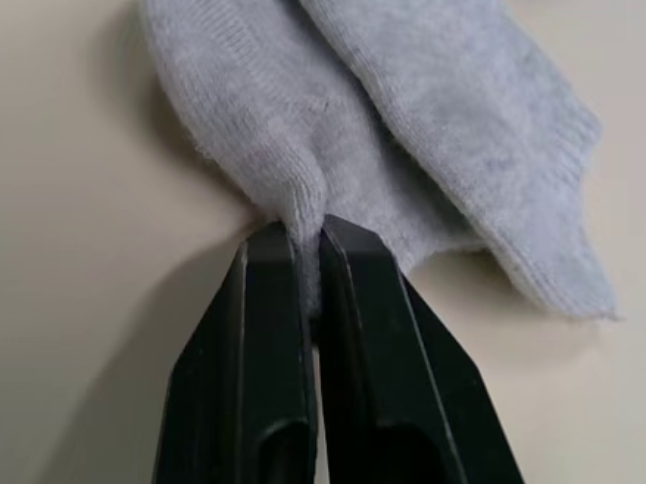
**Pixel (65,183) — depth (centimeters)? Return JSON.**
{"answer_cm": 8.7}

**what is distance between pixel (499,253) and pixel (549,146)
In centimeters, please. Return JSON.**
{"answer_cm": 5.0}

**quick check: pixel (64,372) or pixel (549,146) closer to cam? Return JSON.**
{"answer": "pixel (64,372)"}

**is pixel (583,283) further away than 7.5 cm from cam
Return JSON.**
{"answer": true}

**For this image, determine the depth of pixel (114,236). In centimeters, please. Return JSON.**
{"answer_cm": 8.8}

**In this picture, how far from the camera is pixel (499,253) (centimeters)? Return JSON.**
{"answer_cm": 11.1}

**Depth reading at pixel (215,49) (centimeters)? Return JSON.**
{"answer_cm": 10.1}

